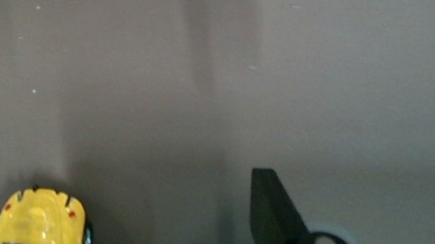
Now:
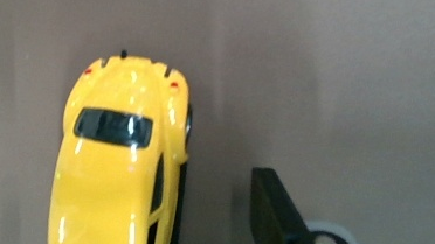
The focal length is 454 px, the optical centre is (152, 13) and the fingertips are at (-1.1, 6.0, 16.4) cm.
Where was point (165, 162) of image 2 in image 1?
out of view
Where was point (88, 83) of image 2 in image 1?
[7, 218]
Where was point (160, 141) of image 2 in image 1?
out of view
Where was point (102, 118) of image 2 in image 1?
out of view
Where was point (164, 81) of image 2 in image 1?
[64, 211]
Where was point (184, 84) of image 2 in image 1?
[81, 211]
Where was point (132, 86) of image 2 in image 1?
[39, 222]
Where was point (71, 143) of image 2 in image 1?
out of view
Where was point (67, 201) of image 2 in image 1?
out of view
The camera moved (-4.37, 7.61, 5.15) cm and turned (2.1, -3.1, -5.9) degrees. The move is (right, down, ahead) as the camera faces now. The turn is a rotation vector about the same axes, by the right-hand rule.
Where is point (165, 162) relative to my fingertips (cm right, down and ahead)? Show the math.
Match in image 1: out of view, so can't triangulate
Depth ≈ 15.0 cm
Right of the camera = (x − centre x) × depth ÷ focal length = (165 − 152) × 15.0 ÷ 454 = 0.4 cm
Down from the camera = (y − centre y) × depth ÷ focal length = (162 − 13) × 15.0 ÷ 454 = 4.9 cm
From the fingertips = (right, down, depth) − fingertips = (0.4, 4.9, 15.0) − (-1.1, 6.0, 16.4) = (1.5, -1.1, -1.4) cm
Is that point where the fingertips would close? maybe
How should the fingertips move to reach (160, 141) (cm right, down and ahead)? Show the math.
Match in image 1: out of view, so can't triangulate
Depth ≈ 14.8 cm
Right of the camera = (x − centre x) × depth ÷ focal length = (160 − 152) × 14.8 ÷ 454 = 0.3 cm
Down from the camera = (y − centre y) × depth ÷ focal length = (141 − 13) × 14.8 ÷ 454 = 4.2 cm
From the fingertips = (right, down, depth) − fingertips = (0.3, 4.2, 14.8) − (-1.1, 6.0, 16.4) = (1.4, -1.8, -1.6) cm
Is that point where the fingertips would close? no
